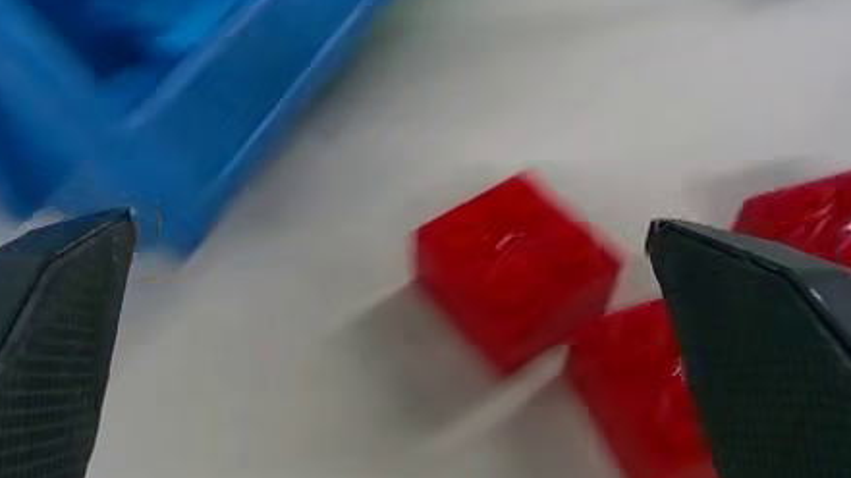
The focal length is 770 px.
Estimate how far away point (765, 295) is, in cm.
7.7
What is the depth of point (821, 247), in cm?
15.4
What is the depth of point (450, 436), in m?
0.16
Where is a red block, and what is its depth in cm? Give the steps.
Pixel: (516, 268)
Edge pixels: (451, 319), (575, 218)
Size in pixels = sqrt((575 - 451)^2 + (319 - 218)^2) = 160 px
True size: about 3.5 cm
Distance = focal length * true size / size in pixels = 770 * 3.5 / 160 = 16.8 cm
